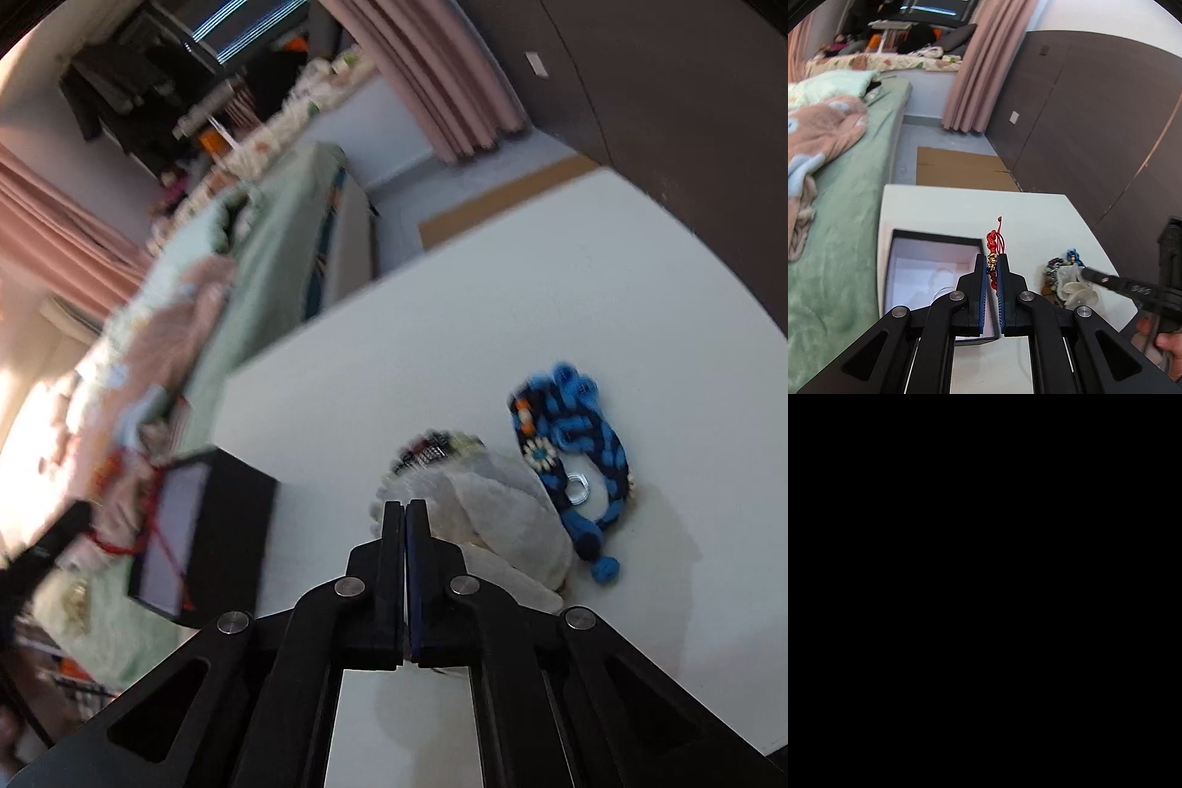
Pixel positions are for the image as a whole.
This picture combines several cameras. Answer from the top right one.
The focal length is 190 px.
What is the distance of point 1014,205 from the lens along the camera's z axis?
0.38m

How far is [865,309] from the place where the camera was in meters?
0.15

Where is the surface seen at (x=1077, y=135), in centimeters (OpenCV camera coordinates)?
(46.5, -32.0, 83.0)

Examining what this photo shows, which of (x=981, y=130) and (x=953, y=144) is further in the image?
(x=981, y=130)

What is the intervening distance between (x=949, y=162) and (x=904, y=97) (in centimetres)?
54.6

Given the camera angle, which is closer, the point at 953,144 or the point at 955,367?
the point at 955,367

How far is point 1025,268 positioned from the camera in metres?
0.27

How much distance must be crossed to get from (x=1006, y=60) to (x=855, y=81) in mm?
1239

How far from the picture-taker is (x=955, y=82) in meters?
1.32

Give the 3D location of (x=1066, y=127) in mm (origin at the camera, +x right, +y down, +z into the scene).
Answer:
(436, -385, 897)

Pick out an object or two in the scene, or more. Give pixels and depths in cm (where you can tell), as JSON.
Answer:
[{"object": "dark wardrobe wall", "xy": [1094, 121], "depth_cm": 73.0}, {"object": "clear round dish", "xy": [943, 292]}, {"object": "green sheet", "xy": [846, 229], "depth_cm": 21.4}, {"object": "gold charm", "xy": [992, 263]}]

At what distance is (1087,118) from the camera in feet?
2.51

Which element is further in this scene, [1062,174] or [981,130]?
[981,130]

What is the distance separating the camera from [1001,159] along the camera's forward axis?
5.006ft

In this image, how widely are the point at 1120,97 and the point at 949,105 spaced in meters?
1.28

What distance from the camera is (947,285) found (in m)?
0.21

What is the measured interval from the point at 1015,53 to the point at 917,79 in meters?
0.88

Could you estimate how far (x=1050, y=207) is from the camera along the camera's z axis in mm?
416
